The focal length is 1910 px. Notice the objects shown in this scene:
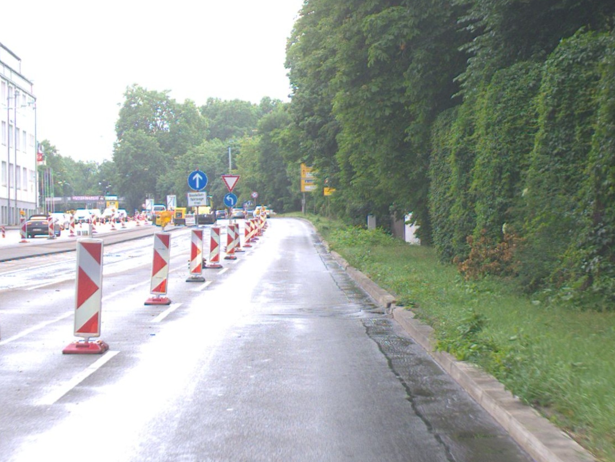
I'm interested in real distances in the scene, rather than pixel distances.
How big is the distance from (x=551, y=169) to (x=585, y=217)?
186 inches

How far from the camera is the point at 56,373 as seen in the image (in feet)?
59.3

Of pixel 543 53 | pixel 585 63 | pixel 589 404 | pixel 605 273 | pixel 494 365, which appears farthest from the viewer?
pixel 543 53

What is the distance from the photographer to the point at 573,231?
30.8 meters

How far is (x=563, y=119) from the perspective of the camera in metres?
32.5

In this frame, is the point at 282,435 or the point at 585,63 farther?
the point at 585,63

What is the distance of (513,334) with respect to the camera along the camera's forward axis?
1928 cm

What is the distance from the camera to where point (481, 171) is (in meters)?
41.6

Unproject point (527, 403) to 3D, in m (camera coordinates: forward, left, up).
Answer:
(14.34, -1.64, -1.28)

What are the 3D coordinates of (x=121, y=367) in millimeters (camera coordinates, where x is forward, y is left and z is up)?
(19042, 1851, -1344)

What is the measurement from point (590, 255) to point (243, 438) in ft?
48.0

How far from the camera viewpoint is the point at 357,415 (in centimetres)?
1456

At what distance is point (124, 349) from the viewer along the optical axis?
21.4 meters

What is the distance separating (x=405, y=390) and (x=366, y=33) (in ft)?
120

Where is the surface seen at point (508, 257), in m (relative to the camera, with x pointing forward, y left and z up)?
(37.00, -3.88, -0.51)

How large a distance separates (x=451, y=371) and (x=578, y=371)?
4.37 m

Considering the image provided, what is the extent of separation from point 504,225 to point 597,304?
1209cm

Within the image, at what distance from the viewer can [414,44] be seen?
159 ft

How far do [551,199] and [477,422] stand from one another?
54.7 ft

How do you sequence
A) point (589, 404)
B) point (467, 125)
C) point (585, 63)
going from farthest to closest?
point (467, 125) → point (585, 63) → point (589, 404)

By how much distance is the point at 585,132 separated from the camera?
3203 centimetres

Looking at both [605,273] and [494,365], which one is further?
[605,273]
